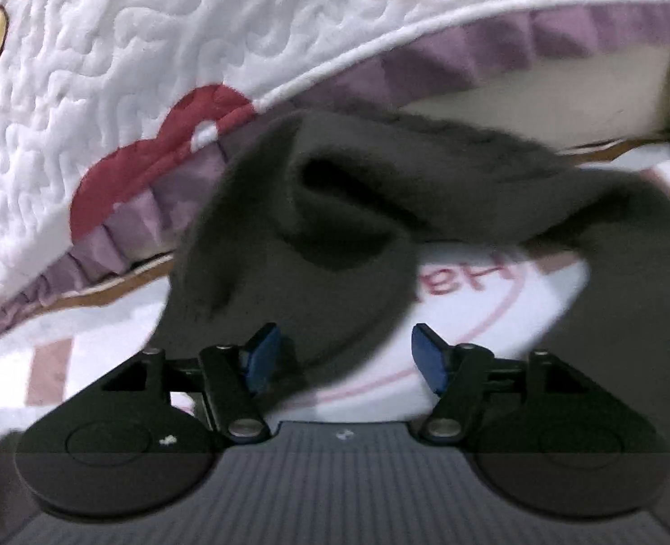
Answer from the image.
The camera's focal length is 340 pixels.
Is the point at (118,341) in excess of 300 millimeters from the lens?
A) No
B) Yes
A

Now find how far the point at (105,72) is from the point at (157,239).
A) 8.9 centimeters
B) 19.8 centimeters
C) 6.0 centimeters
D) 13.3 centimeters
D

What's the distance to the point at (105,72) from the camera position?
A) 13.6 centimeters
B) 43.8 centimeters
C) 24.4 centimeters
A

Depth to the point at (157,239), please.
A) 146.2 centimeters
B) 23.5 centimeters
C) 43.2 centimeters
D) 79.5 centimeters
B

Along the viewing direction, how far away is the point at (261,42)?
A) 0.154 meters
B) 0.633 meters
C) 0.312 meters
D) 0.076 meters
A

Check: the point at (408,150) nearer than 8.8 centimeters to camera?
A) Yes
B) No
B

